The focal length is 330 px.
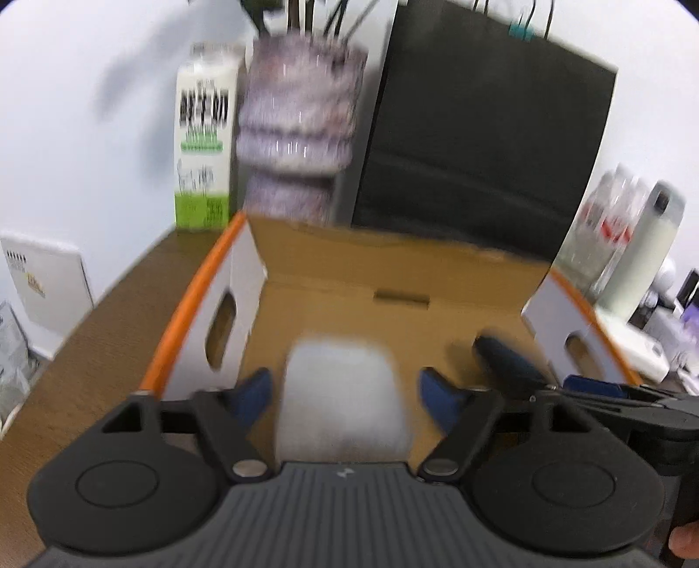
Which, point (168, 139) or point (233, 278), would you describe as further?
point (168, 139)

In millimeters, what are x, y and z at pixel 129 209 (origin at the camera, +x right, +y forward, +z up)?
(-397, 487, 152)

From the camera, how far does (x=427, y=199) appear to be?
341 mm

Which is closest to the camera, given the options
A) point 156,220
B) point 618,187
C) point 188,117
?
point 188,117

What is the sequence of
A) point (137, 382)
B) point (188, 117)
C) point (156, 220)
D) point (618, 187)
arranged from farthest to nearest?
1. point (156, 220)
2. point (618, 187)
3. point (188, 117)
4. point (137, 382)

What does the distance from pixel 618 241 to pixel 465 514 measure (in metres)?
0.550

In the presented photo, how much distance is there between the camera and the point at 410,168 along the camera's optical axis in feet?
1.064

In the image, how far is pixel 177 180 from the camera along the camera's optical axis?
0.345 m

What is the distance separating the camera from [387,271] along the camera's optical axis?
319 millimetres

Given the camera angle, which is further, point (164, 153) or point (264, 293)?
point (164, 153)

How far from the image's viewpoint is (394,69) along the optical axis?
26.8cm

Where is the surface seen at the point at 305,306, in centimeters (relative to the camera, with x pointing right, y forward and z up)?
(-3.8, 30.2, -1.2)

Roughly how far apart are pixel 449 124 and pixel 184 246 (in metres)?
0.327

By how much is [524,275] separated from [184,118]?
1.390 feet

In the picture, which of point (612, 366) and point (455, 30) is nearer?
point (612, 366)

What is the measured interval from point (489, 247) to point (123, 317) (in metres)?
0.397

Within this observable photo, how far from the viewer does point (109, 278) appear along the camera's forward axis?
0.583 m

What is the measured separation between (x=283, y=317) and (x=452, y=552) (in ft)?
0.847

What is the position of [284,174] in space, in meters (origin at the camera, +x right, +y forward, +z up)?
(-0.066, 0.324, 0.124)

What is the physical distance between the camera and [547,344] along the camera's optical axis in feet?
0.993

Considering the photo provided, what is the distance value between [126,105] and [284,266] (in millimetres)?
417

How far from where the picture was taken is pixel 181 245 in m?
0.353

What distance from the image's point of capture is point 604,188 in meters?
0.385
